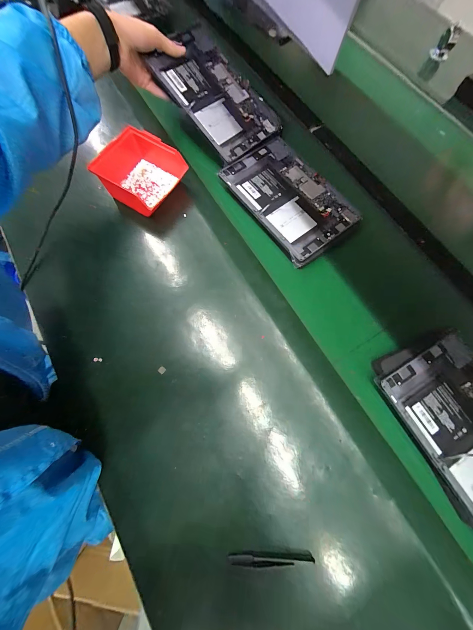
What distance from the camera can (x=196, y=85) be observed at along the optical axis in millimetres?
429

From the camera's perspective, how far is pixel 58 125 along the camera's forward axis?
0.32 meters

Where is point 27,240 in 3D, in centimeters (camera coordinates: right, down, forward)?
(-44.6, -16.0, 45.5)

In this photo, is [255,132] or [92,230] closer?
[92,230]

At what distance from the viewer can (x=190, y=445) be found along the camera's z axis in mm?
327

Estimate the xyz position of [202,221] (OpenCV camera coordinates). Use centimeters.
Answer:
(-6.9, -18.8, 42.6)

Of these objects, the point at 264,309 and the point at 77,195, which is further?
the point at 77,195

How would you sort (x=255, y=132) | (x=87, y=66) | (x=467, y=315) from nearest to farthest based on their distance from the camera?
(x=87, y=66)
(x=467, y=315)
(x=255, y=132)

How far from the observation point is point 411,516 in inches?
11.58

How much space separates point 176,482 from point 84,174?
0.59 meters

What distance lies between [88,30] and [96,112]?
12.0cm

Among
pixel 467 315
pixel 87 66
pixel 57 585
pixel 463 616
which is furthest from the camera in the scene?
pixel 467 315

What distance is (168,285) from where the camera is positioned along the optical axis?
39.6 centimetres

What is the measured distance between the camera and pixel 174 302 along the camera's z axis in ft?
1.29

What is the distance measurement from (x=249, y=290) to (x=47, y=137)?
37.0 cm

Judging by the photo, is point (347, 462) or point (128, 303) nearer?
point (347, 462)

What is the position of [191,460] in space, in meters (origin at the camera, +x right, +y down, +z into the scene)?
(-0.066, 0.217, 0.317)

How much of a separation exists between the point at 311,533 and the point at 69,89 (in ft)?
2.40

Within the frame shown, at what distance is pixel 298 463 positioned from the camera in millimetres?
310

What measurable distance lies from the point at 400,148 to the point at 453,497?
934 mm

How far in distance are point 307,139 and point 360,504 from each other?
28.19 inches

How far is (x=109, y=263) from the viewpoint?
396 mm

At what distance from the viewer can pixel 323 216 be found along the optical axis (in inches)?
16.36
